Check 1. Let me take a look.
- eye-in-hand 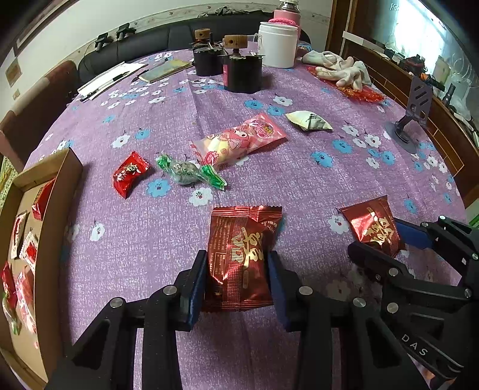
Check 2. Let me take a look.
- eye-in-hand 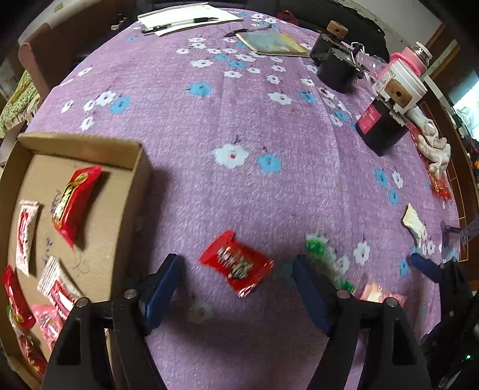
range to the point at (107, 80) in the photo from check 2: 0.148 m
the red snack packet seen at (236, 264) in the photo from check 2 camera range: 0.115 m
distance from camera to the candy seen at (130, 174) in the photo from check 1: 0.150 m
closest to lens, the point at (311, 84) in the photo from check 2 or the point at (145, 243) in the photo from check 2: the point at (145, 243) in the photo from check 2
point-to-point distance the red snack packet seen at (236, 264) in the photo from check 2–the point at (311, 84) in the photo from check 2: 0.236 m
